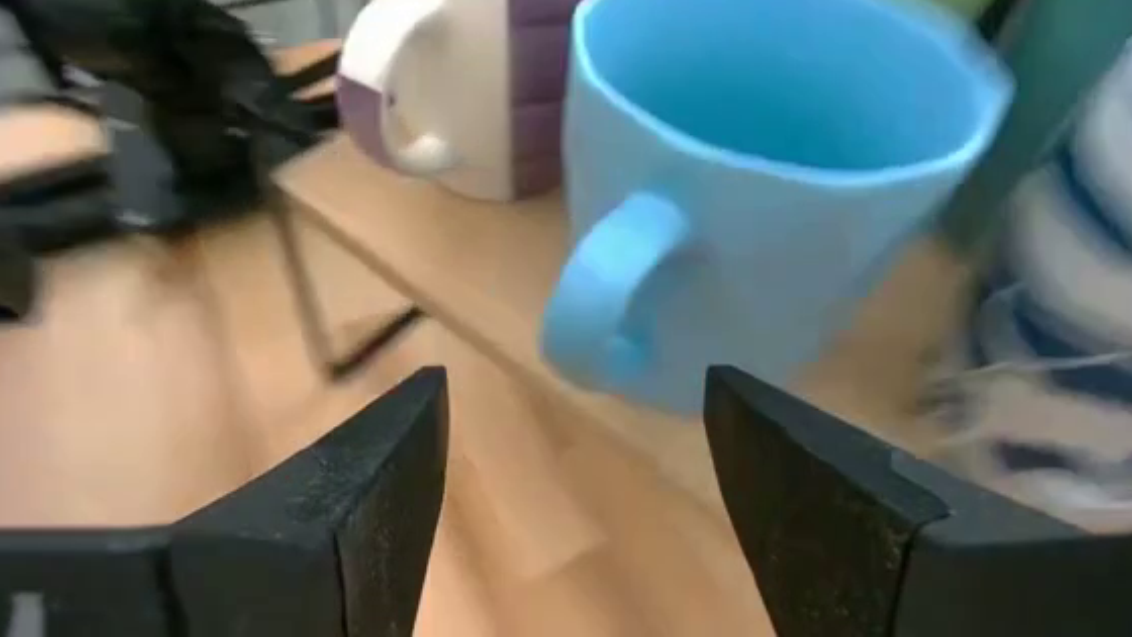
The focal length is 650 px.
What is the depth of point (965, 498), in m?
0.062
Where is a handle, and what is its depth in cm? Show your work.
Position in the image: (597, 354)
Endpoints: (582, 382), (645, 192)
Apparent span = sqrt((645 - 582)^2 + (382 - 192)^2) = 200 px
True span ≈ 3.8 cm
Distance from the camera = focal length * true span / apparent span = 650 * 3.8 / 200 = 12.3 cm
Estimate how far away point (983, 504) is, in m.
0.061
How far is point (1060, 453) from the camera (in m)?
0.142
